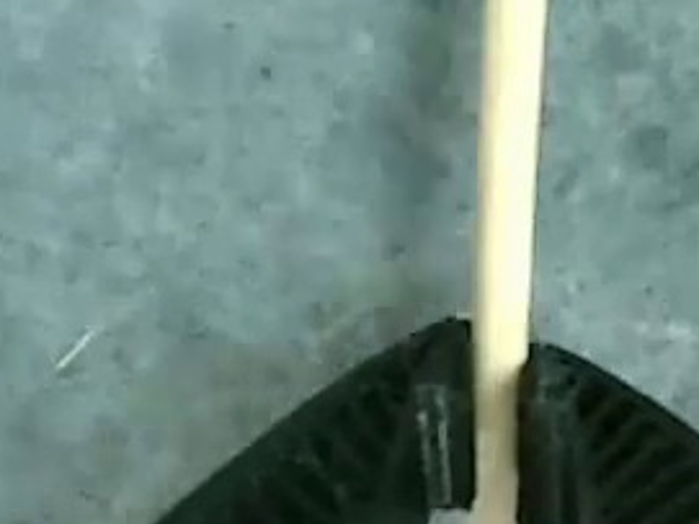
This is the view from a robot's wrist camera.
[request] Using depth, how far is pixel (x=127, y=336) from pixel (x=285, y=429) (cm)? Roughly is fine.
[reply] 4
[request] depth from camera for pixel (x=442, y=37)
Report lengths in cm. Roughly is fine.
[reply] 12
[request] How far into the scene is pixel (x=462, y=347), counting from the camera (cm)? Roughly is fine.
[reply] 12
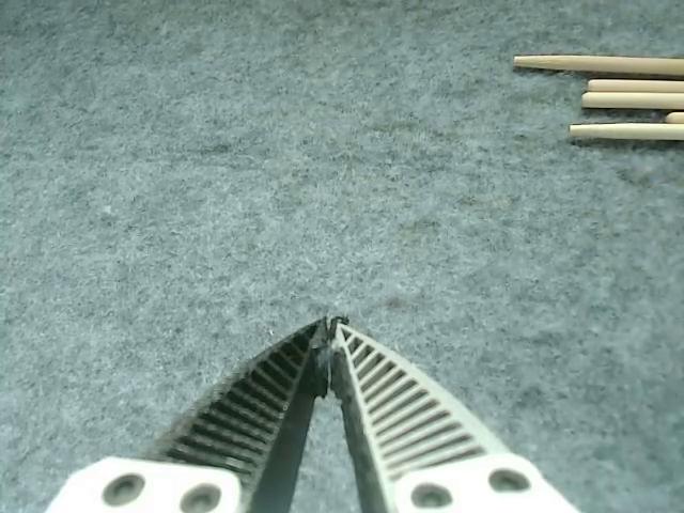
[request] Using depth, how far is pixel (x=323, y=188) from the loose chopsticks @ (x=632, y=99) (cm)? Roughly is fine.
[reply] 12
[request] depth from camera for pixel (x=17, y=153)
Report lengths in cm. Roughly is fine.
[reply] 24
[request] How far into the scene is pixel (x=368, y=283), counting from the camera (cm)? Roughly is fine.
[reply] 18
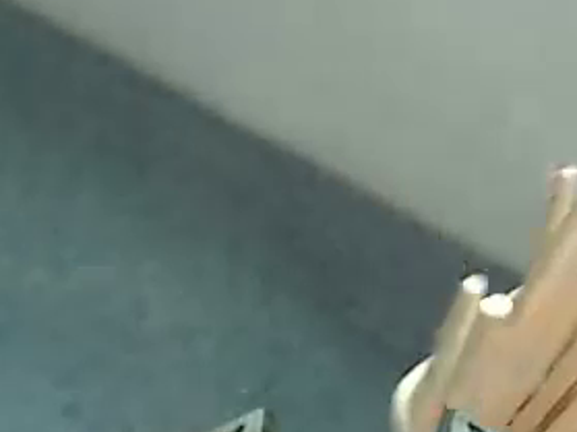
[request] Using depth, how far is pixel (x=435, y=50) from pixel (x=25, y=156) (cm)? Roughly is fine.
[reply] 21
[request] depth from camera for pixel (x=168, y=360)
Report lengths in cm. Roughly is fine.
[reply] 40
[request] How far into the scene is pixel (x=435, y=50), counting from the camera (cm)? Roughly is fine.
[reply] 45
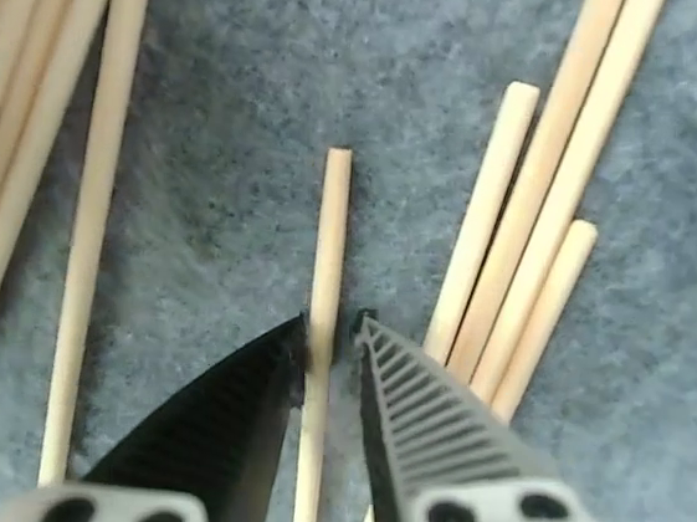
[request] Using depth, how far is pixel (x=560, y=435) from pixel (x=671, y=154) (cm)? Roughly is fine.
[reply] 7
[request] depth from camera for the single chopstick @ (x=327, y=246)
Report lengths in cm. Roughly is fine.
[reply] 11
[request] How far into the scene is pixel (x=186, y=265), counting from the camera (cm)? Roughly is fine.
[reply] 12
